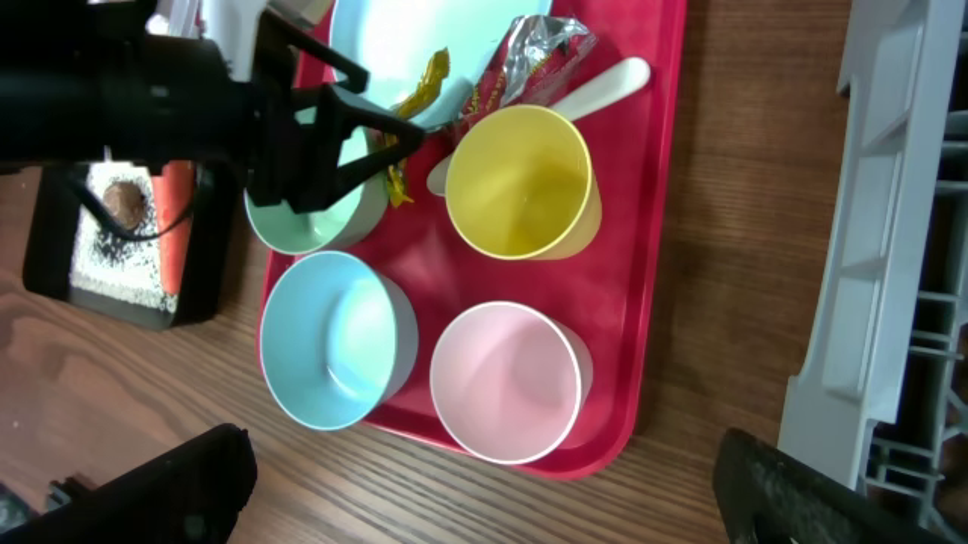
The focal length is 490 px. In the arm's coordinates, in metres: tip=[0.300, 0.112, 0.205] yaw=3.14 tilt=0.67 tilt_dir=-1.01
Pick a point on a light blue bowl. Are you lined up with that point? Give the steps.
Light blue bowl: pixel (338, 345)
Where the gripper would land if lowered straight down: (620, 372)
Gap right in the picture ≈ -0.213 m
Gap up in the picture ≈ 0.013 m
Picture right, in the arm's axes = (cos(yaw), sin(yaw)) = (cos(3.14), sin(3.14)) = (-1.000, 0.002)
Picture up, in the arm's axes = (-sin(yaw), cos(yaw)) = (-0.002, -1.000)
Move = gap right · picture right + gap up · picture up = -0.213 · (-1.000, 0.002) + 0.013 · (-0.002, -1.000) = (0.213, -0.013) m
Goal = tip + move = (0.300, 0.112) + (0.213, -0.013) = (0.513, 0.099) m
Distance to move = √(0.213² + (-0.013)²) = 0.213 m
Lined up (within 0.02 m)? 0.213 ≥ 0.02, so no
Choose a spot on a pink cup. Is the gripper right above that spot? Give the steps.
Pink cup: pixel (511, 360)
Where the gripper would land if lowered straight down: (620, 372)
Gap right in the picture ≈ -0.064 m
Gap up in the picture ≈ 0.006 m
Picture right, in the arm's axes = (cos(yaw), sin(yaw)) = (cos(3.14), sin(3.14)) = (-1.000, 0.002)
Picture up, in the arm's axes = (-sin(yaw), cos(yaw)) = (-0.002, -1.000)
Move = gap right · picture right + gap up · picture up = -0.064 · (-1.000, 0.002) + 0.006 · (-0.002, -1.000) = (0.064, -0.006) m
Goal = tip + move = (0.300, 0.112) + (0.064, -0.006) = (0.364, 0.106) m
Distance to move = √(0.064² + (-0.006)²) = 0.064 m
Lined up (within 0.02 m)? 0.064 ≥ 0.02, so no
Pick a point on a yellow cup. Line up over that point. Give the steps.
Yellow cup: pixel (522, 188)
Where the gripper would land if lowered straight down: (620, 372)
Gap right in the picture ≈ -0.052 m
Gap up in the picture ≈ 0.111 m
Picture right, in the arm's axes = (cos(yaw), sin(yaw)) = (cos(3.14), sin(3.14)) = (-1.000, 0.002)
Picture up, in the arm's axes = (-sin(yaw), cos(yaw)) = (-0.002, -1.000)
Move = gap right · picture right + gap up · picture up = -0.052 · (-1.000, 0.002) + 0.111 · (-0.002, -1.000) = (0.052, -0.111) m
Goal = tip + move = (0.300, 0.112) + (0.052, -0.111) = (0.352, 0.001) m
Distance to move = √(0.052² + (-0.111)²) = 0.123 m
Lined up already (within 0.02 m)? 0.123 ≥ 0.02, so no
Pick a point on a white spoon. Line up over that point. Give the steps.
White spoon: pixel (623, 77)
Where the gripper would land if lowered straight down: (620, 372)
Gap right in the picture ≈ 0.009 m
Gap up in the picture ≈ 0.176 m
Picture right, in the arm's axes = (cos(yaw), sin(yaw)) = (cos(3.14), sin(3.14)) = (-1.000, 0.002)
Picture up, in the arm's axes = (-sin(yaw), cos(yaw)) = (-0.002, -1.000)
Move = gap right · picture right + gap up · picture up = 0.009 · (-1.000, 0.002) + 0.176 · (-0.002, -1.000) = (-0.009, -0.176) m
Goal = tip + move = (0.300, 0.112) + (-0.009, -0.176) = (0.291, -0.064) m
Distance to move = √((-0.009)² + (-0.176)²) = 0.176 m
Lined up already (within 0.02 m)? 0.176 ≥ 0.02, so no
